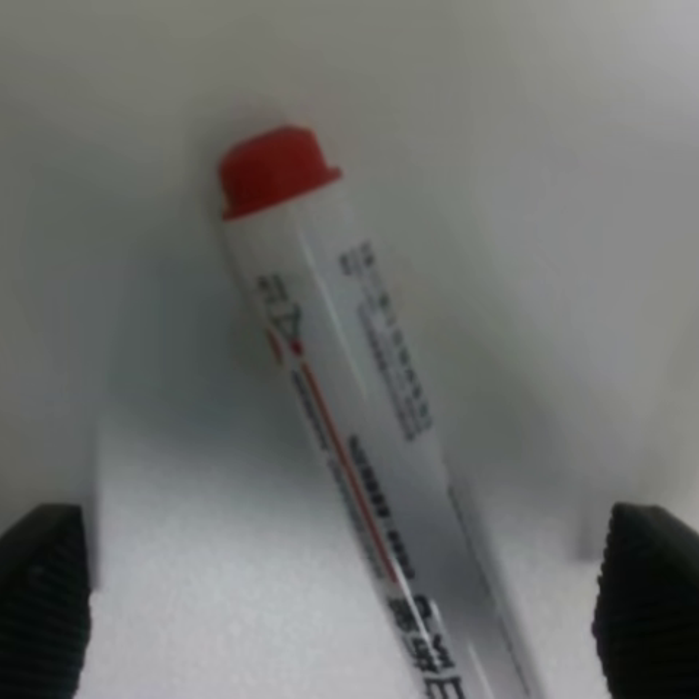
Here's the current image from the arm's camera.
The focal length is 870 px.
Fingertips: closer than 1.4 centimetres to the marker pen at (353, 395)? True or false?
False
